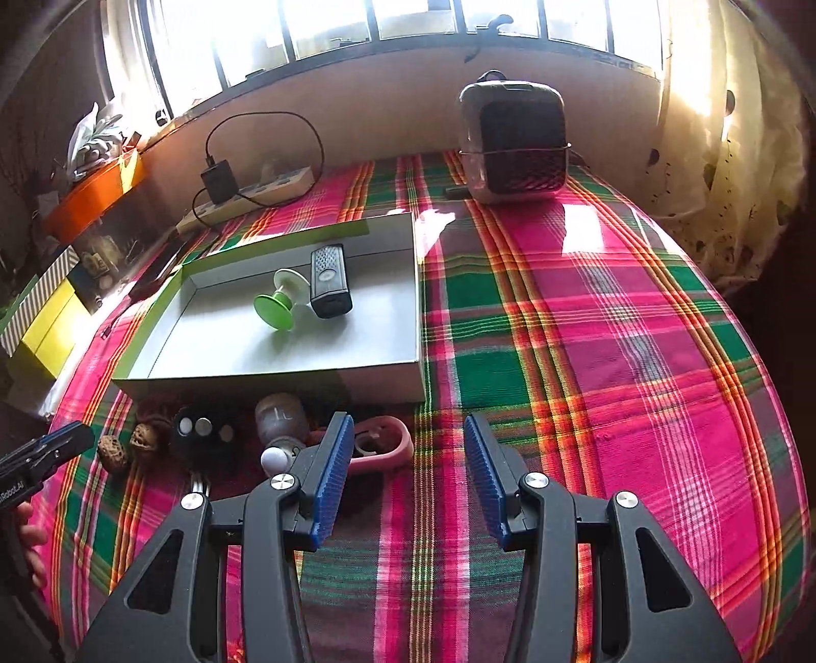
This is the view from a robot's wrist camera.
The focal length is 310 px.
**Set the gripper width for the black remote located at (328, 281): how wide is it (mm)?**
26 mm

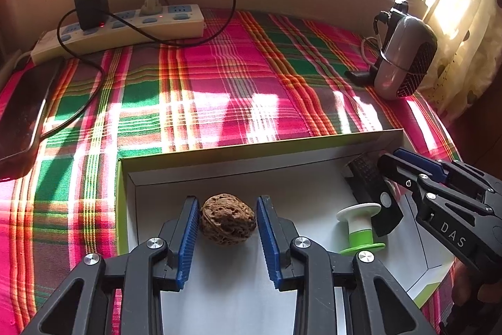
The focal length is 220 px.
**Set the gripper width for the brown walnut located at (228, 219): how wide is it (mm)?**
31 mm

